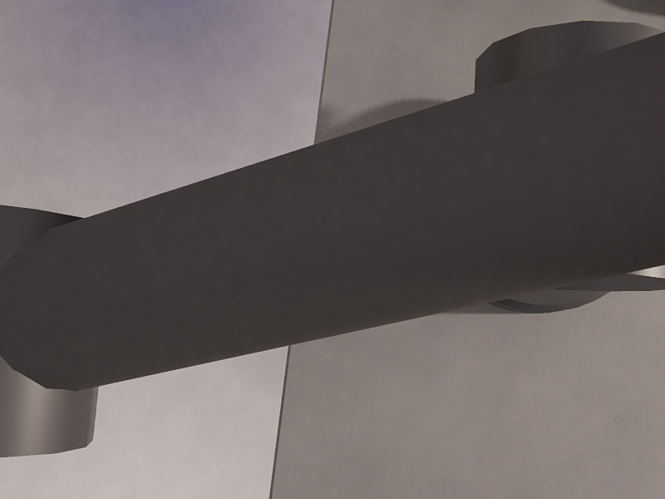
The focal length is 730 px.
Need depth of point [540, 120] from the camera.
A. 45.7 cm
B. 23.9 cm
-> B.
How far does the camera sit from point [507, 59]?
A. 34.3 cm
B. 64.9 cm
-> A.
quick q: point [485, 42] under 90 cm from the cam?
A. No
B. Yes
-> B.
